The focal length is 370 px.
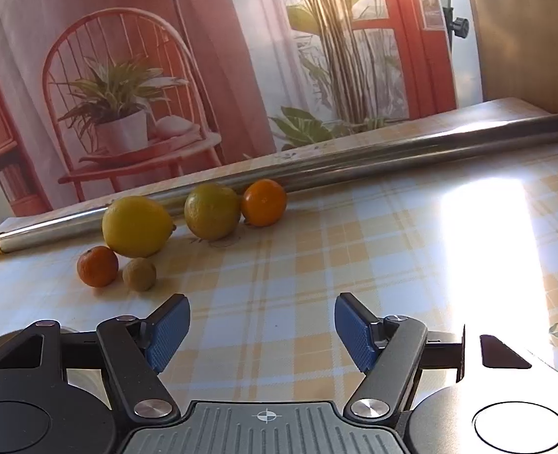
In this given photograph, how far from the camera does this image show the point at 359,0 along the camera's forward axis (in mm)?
584

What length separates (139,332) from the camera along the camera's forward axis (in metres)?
0.093

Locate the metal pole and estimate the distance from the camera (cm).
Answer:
(378, 160), 32.1 cm

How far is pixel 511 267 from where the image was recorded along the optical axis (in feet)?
0.629

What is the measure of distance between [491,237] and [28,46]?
991mm

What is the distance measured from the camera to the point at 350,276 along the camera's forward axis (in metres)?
0.229

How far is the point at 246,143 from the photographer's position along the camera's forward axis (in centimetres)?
78.3

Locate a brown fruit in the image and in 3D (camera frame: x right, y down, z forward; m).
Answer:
(138, 274), at (-0.104, 0.036, 0.262)

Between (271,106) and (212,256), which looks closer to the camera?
(212,256)

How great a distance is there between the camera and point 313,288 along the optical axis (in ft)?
0.759

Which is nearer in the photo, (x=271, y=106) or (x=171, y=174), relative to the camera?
(x=271, y=106)

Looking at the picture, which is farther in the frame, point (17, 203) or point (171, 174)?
point (17, 203)

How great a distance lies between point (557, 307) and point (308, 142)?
0.646 metres

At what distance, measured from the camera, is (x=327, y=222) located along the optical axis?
291 mm

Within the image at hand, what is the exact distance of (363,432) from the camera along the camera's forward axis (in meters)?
0.053

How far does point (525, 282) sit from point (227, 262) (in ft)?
0.683

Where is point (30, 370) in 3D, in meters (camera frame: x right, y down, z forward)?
(-0.052, 0.031, 0.061)

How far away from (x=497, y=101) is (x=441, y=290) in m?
0.401

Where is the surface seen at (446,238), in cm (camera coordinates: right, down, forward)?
(11.3, 0.9, 23.3)
